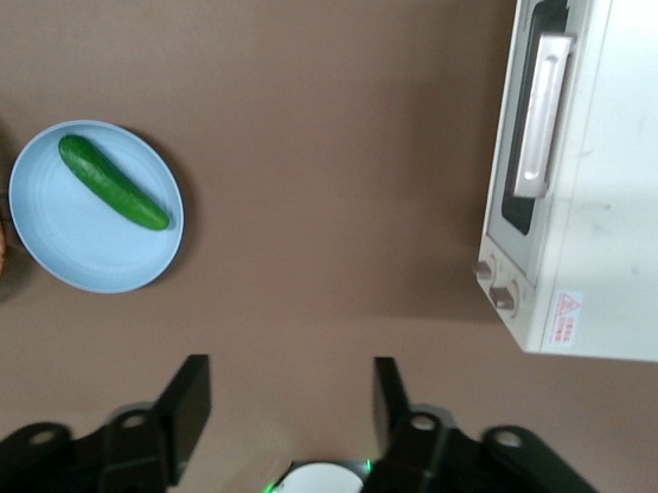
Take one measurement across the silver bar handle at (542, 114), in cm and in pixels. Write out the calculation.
Physical size ≈ 13.3 cm
Endpoints: (528, 197), (557, 33)
Size in pixels = √((557 − 528)² + (197 − 33)²) = 167 px
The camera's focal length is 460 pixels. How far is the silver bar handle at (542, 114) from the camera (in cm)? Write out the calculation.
Distance from the camera = focal length × physical size ÷ size in pixels = 460 × 13.3 ÷ 167 = 36.6 cm
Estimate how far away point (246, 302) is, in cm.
63.3
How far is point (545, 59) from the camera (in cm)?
36.4
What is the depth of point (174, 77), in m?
0.557
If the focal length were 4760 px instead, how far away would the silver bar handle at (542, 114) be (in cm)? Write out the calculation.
Distance from the camera = focal length × physical size ÷ size in pixels = 4760 × 13.3 ÷ 167 = 379.1 cm
